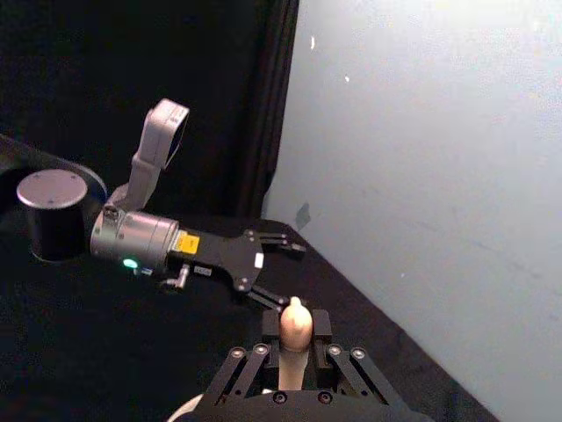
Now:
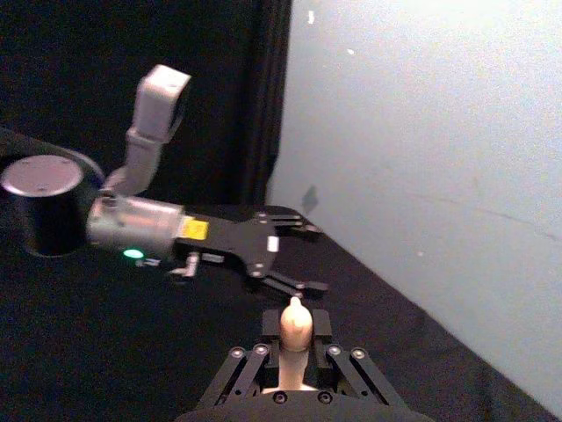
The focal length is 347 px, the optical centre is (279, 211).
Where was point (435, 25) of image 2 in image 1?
[424, 62]
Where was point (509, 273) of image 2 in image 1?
[480, 299]
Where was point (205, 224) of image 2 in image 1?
[198, 239]
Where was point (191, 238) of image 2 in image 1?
[184, 252]
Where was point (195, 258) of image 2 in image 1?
[187, 270]
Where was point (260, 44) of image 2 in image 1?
[263, 64]
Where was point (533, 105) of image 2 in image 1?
[506, 145]
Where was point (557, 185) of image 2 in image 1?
[524, 219]
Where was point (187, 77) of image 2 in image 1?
[187, 111]
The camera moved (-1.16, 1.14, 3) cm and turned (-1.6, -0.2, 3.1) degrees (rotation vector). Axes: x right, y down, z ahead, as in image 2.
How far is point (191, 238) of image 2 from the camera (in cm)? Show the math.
Same point in image 1: (184, 252)
Lens distortion: small
Without the rotation = (184, 252) rotated by (1.6, 0.2, -3.1) degrees = (188, 247)
Parallax in y = 247 - 238 = 9 px, too small to triangulate
Depth ≈ 32.4 cm
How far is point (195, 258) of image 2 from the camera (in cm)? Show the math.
Same point in image 1: (187, 270)
Lens distortion: small
Without the rotation = (187, 270) rotated by (1.6, 0.2, -3.1) degrees = (192, 265)
Parallax in y = 265 - 258 = 7 px, too small to triangulate
Depth ≈ 32.0 cm
